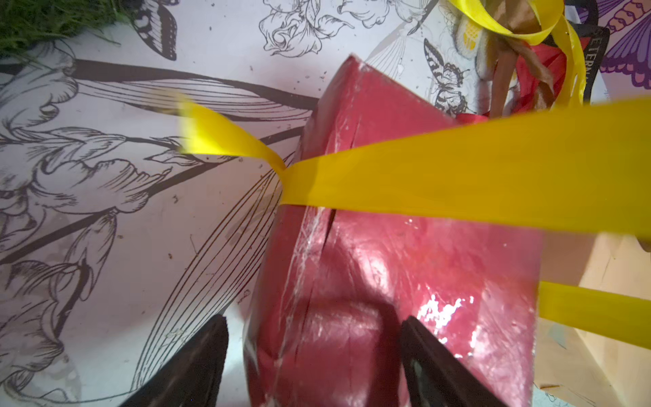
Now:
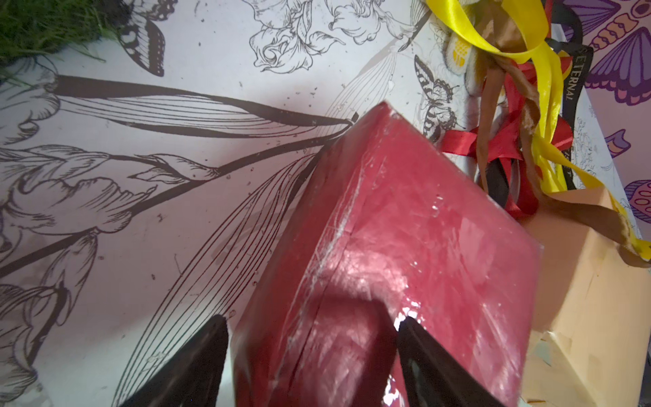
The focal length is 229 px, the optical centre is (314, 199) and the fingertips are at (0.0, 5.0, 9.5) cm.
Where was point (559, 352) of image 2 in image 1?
[574, 334]
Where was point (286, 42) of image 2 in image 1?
[295, 26]
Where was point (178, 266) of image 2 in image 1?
[194, 246]
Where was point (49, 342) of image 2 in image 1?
[74, 316]
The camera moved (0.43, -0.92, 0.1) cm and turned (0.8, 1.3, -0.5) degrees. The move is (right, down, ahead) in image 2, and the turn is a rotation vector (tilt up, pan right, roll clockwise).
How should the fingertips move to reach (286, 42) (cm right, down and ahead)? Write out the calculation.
In image 1: (295, 26)
Lens distortion: small, but non-square pixels can throw off triangulation
Depth by eye ≈ 17.7 cm
Right of the camera ≈ -2.2 cm
Down from the camera ≈ -11.4 cm
From the fingertips = (right, down, depth) - fingertips = (-2.2, -11.4, 17.7) - (0.0, 5.0, 9.5) = (-2.2, -16.4, 8.2) cm
Is that point where the fingertips would close? no
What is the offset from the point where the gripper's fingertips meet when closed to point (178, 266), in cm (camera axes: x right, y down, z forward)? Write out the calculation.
In image 1: (194, 246)
Lens distortion: small
Without the rotation = (194, 246) rotated by (-0.8, -1.3, 0.5) degrees = (186, 249)
Disparity in y = 249 - 266 = -17 px
Pixels from centre = 249 - 199 = 50 px
Depth = (focal length · move down - pixels from centre · move ahead) / disparity = (229 · (-0.92) - 50 · 0.1) / (-17) = (-210.68 - 5) / (-17) = -215.68 / (-17) = 12.7 cm
Right of the camera ≈ -7.6 cm
Down from the camera ≈ 3.5 cm
From the fingertips = (right, down, depth) - fingertips = (-7.6, 3.5, 12.7) - (0.0, 5.0, 9.5) = (-7.6, -1.5, 3.2) cm
Is that point where the fingertips would close? no
